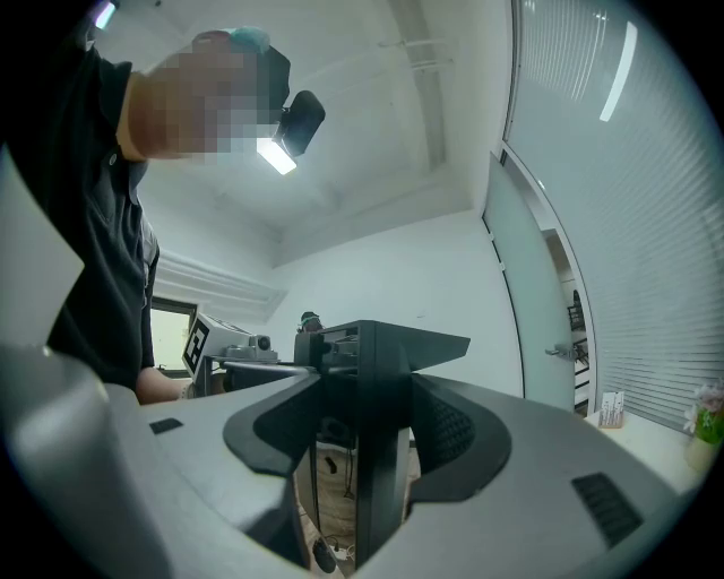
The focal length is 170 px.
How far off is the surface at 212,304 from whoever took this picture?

About 1.79 m

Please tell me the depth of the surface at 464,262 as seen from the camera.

About 1.63 m

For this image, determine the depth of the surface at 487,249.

About 1.54 m

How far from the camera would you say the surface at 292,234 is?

About 2.91 m

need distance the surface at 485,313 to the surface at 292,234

About 3.14 m

